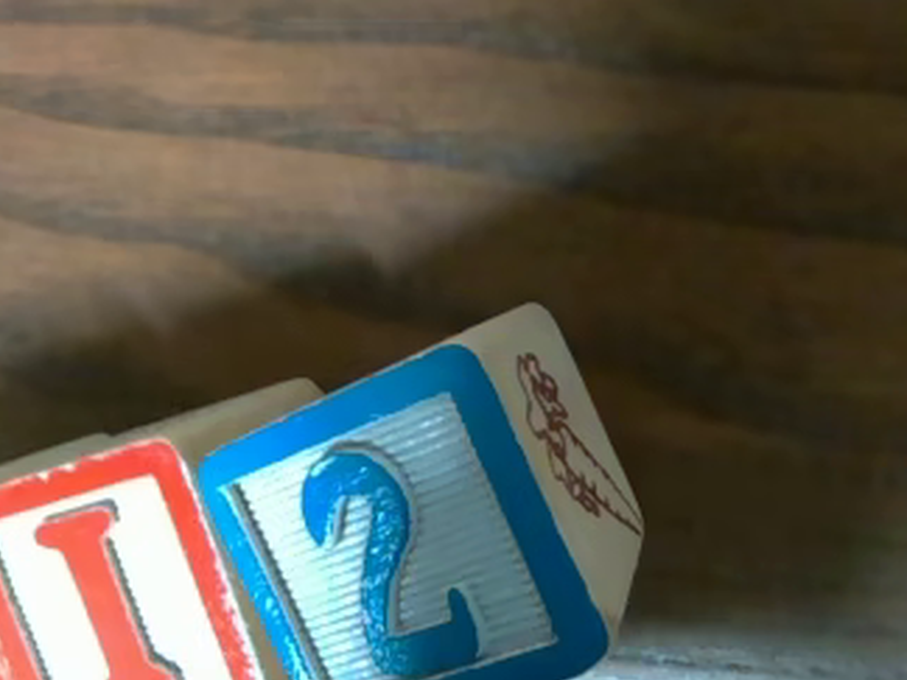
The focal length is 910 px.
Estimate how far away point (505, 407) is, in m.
0.073
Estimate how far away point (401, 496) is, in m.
0.076
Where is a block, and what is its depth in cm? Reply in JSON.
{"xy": [426, 519], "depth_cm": 7.6}
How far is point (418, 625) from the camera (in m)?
0.078
